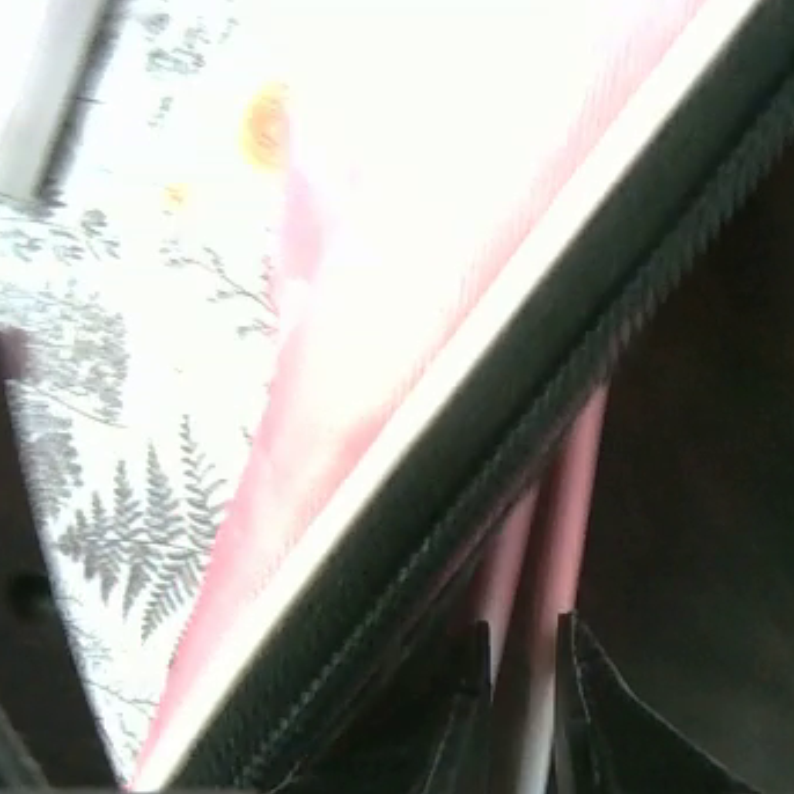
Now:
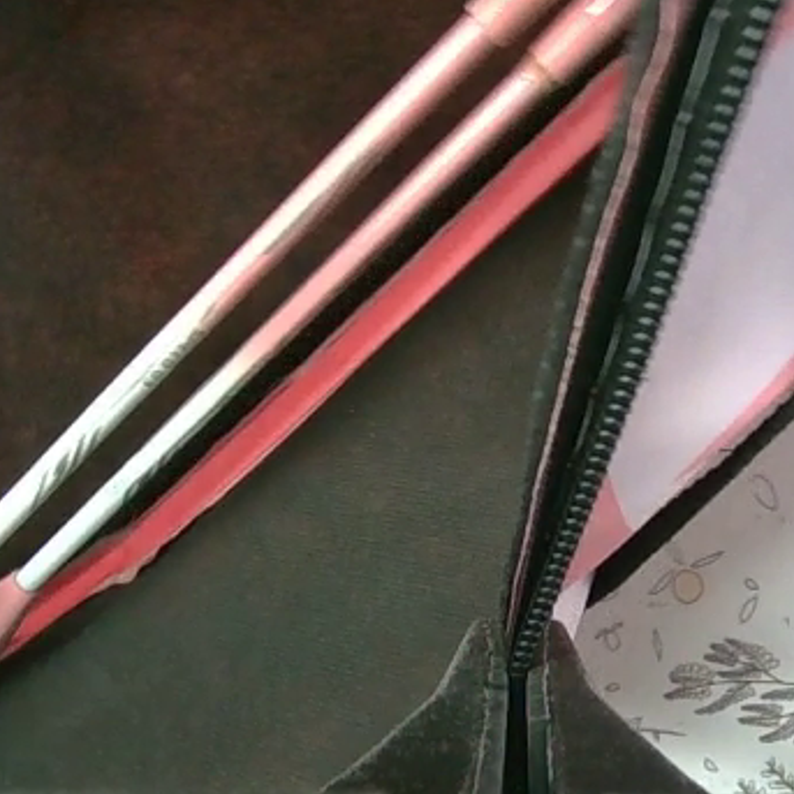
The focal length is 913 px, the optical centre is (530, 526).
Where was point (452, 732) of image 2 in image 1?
on the gripper
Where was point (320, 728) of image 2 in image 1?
out of view
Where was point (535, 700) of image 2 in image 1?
on the gripper
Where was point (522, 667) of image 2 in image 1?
on the gripper
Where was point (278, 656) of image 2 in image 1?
out of view
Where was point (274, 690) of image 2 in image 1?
out of view
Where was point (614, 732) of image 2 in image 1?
on the gripper
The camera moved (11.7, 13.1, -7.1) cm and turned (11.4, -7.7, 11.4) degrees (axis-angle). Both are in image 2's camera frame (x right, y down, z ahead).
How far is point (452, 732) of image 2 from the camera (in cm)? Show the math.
Same point in image 1: it moves with the camera, so can't triangulate
Depth by eye ≈ 9.7 cm
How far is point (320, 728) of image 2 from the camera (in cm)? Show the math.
Same point in image 1: out of view, so can't triangulate
Depth by eye ≈ 23.4 cm
